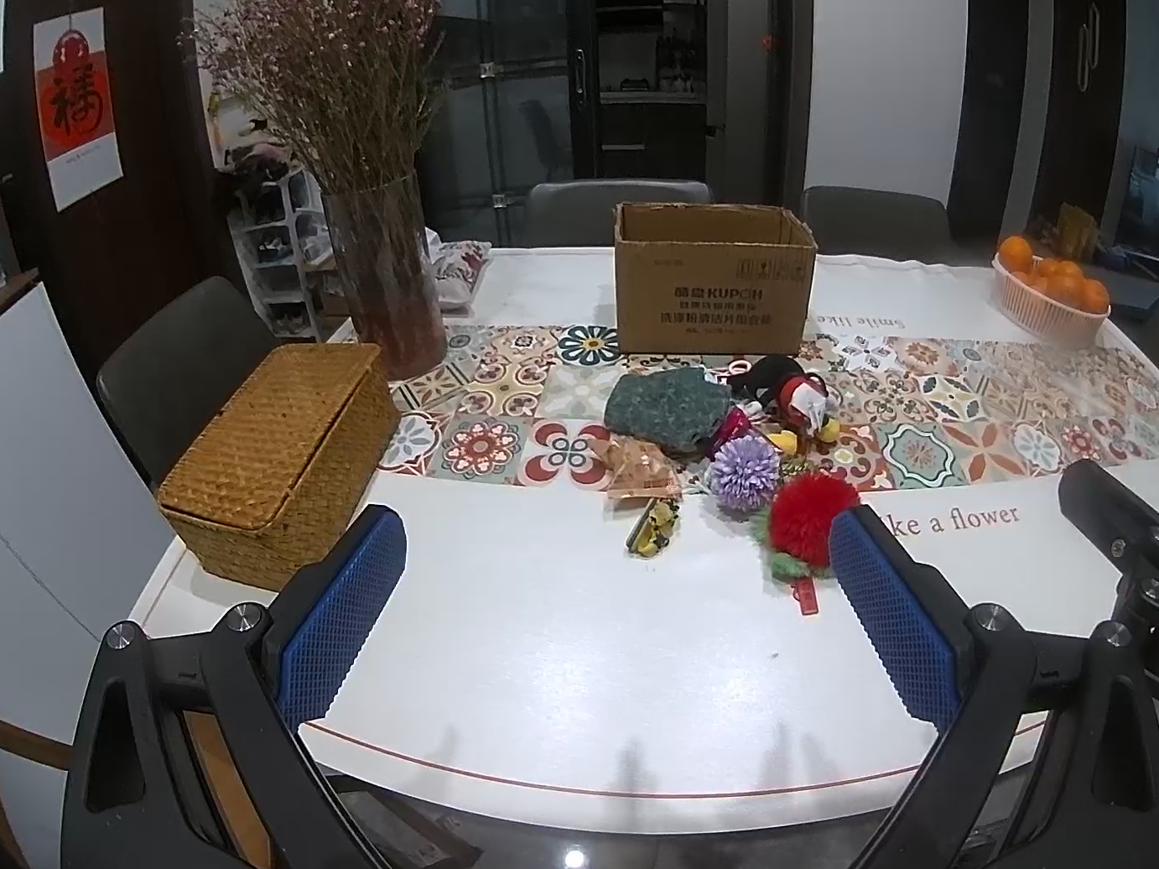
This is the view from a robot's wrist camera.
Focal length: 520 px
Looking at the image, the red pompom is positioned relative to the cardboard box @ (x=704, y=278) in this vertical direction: down.
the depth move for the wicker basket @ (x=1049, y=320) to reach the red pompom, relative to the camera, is closer
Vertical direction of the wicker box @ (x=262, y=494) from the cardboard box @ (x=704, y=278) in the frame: down
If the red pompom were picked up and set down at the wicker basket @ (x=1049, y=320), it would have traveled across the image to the right.
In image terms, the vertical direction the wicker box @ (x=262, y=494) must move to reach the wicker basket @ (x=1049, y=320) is up.
